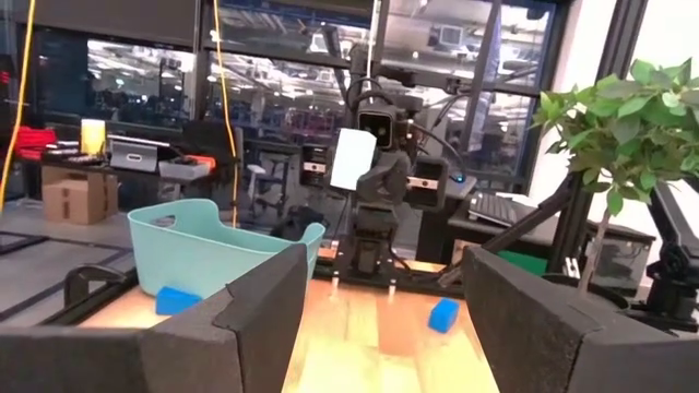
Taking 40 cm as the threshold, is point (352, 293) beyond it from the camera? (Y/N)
Y
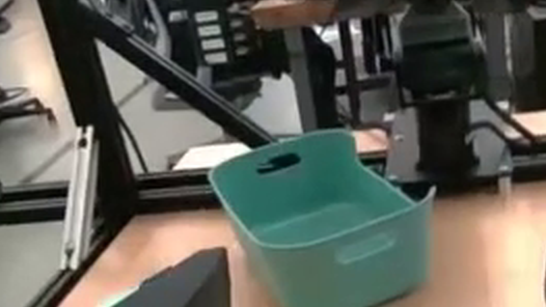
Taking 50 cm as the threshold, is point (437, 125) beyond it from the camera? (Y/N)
Y
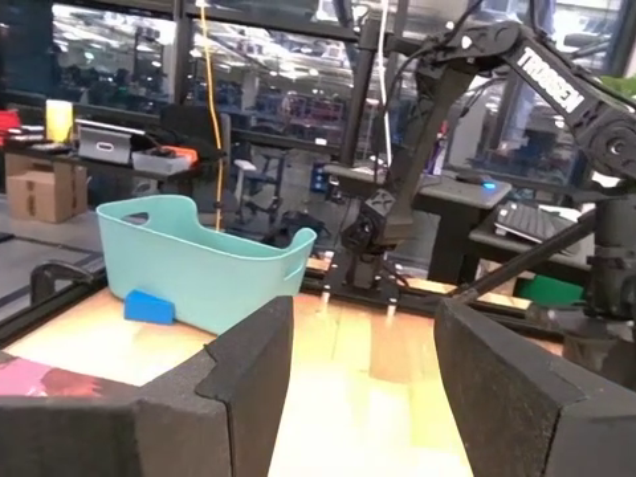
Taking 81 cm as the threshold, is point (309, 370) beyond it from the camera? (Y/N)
N
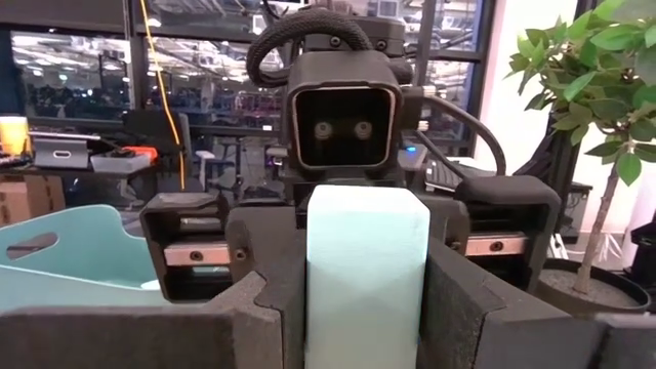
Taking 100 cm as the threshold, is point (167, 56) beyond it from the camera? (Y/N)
Y
